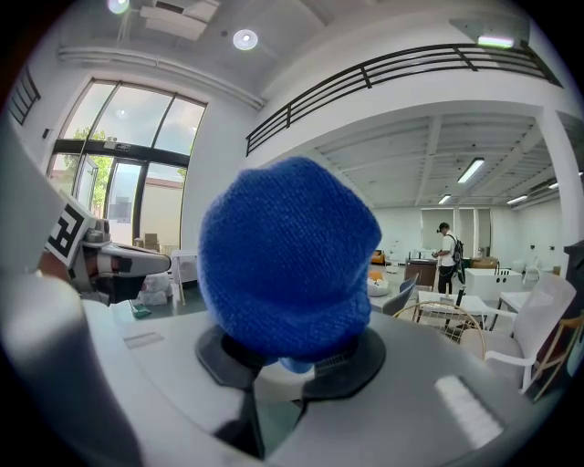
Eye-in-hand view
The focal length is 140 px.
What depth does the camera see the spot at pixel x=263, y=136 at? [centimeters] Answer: Around 272.2 centimeters
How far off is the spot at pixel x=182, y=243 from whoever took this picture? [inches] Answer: Around 97.2 inches
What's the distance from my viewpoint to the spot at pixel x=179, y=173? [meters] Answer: Around 2.497 meters
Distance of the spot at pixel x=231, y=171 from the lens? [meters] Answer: Around 3.027 meters
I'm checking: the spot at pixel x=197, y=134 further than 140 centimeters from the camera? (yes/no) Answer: Yes
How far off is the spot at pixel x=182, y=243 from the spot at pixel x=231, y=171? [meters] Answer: Around 1.998 meters
